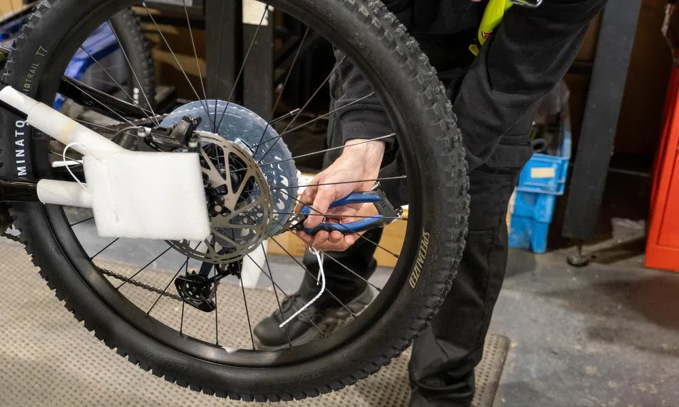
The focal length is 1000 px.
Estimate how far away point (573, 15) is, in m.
1.386
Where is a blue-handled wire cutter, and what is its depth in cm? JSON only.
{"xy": [356, 225], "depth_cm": 153.8}
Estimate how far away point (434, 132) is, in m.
1.328
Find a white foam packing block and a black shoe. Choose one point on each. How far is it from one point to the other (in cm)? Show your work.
White foam packing block: pixel (148, 196), depth ≈ 139.1 cm
Black shoe: pixel (304, 321), depth ≈ 210.1 cm
Offset across the image ≈ 32.1 cm
Depth offset = 210.1 − 139.1 = 71.0 cm
Total distance = √(offset across the image² + depth offset²) = √(32.1² + 71.0²) = 77.9 cm
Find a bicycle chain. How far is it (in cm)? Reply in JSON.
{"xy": [138, 283], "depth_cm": 162.1}
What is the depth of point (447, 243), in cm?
136.9
